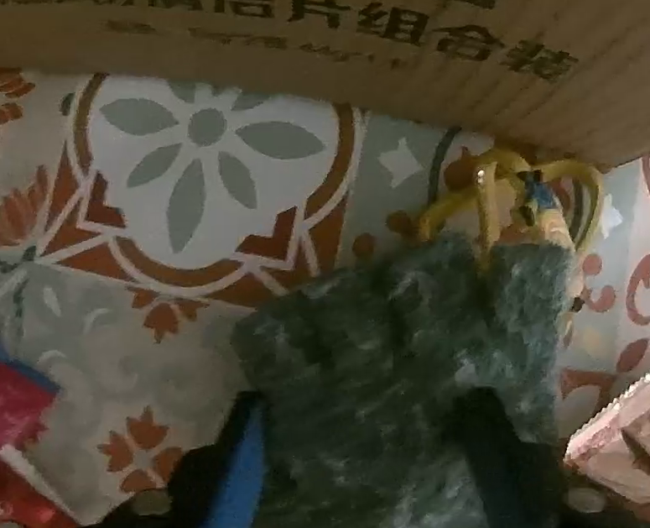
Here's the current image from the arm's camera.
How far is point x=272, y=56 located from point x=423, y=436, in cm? They're about 9.6 cm apart.
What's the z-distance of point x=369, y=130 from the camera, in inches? 5.8 in, roughly.
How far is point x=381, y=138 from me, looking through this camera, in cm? It's about 14.8 cm away.
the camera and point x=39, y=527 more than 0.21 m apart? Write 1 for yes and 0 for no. 0
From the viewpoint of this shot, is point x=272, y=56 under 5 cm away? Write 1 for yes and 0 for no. 0
